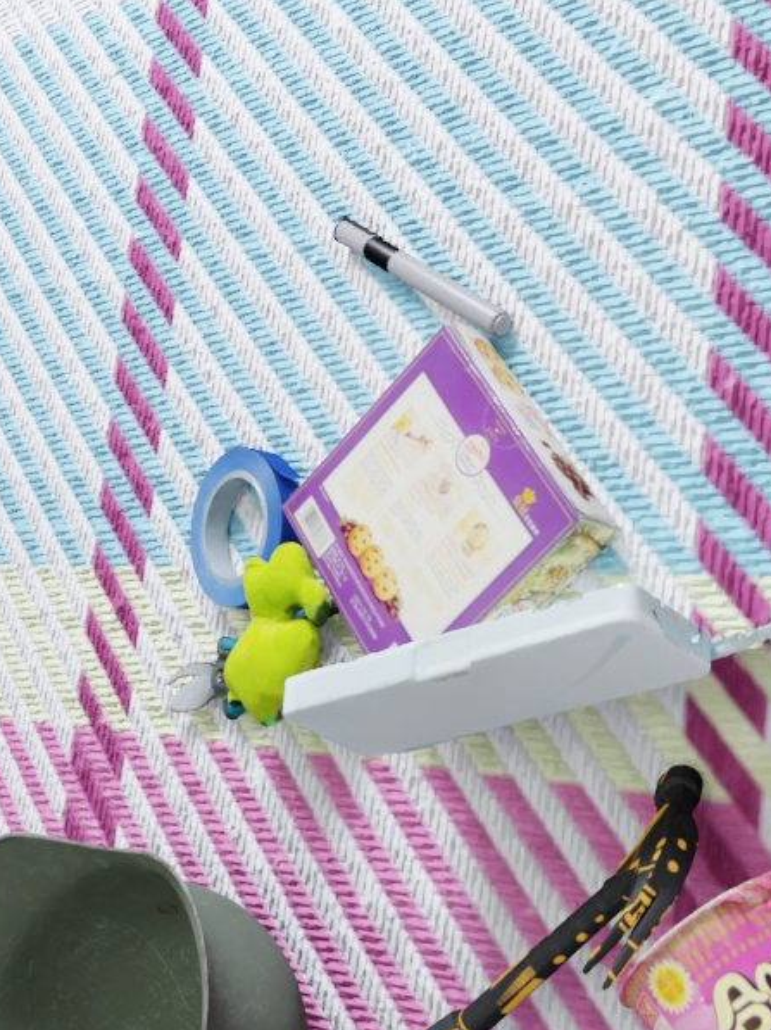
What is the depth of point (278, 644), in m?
0.842
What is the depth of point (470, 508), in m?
0.804
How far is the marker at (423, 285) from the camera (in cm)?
87.7
